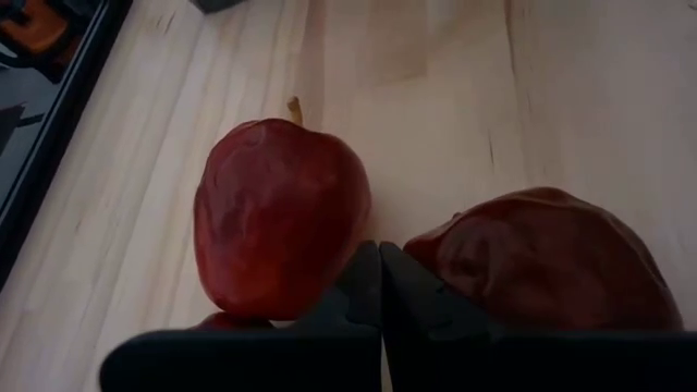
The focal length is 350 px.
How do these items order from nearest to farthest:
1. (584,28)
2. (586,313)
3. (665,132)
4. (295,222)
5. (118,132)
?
(586,313) → (295,222) → (665,132) → (584,28) → (118,132)

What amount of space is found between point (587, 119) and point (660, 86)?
3.2cm

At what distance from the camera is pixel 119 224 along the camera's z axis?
0.259m

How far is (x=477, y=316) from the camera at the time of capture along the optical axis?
63 millimetres

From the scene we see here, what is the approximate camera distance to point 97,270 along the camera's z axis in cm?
24.8

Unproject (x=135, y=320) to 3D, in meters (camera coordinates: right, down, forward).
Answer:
(-0.134, 0.075, 0.217)

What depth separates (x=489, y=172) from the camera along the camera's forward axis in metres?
0.170

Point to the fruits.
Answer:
(347, 245)

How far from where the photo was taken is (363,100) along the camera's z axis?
21.8 cm

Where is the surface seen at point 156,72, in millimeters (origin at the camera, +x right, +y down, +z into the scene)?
(-181, -118, 325)

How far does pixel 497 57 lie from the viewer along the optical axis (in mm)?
194

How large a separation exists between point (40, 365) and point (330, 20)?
1.018ft

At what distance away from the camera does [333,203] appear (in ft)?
0.434

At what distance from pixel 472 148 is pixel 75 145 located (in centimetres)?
35.3

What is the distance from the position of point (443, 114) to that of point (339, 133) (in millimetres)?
62

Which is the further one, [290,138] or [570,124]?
[570,124]

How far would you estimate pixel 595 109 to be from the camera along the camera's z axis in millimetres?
163

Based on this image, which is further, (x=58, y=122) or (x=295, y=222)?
(x=58, y=122)
